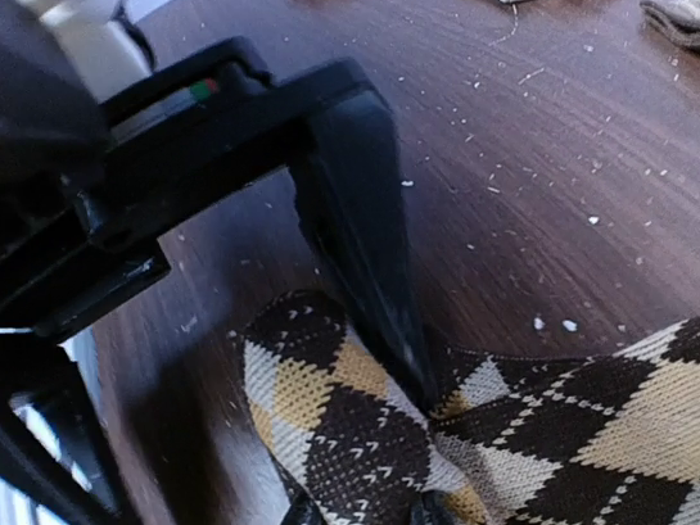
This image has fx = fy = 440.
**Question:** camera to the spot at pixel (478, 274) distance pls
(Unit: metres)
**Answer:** The depth of the spot at pixel (478, 274) is 0.139 m.

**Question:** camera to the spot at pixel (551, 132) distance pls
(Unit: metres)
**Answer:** The depth of the spot at pixel (551, 132) is 0.162 m.

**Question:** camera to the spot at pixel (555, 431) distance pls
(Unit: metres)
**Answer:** The depth of the spot at pixel (555, 431) is 0.101 m.

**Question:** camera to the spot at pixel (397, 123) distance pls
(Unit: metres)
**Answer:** The depth of the spot at pixel (397, 123) is 0.191 m.

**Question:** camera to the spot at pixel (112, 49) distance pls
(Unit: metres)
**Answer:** The depth of the spot at pixel (112, 49) is 0.099 m.

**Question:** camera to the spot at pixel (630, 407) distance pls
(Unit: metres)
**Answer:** The depth of the spot at pixel (630, 407) is 0.097 m.

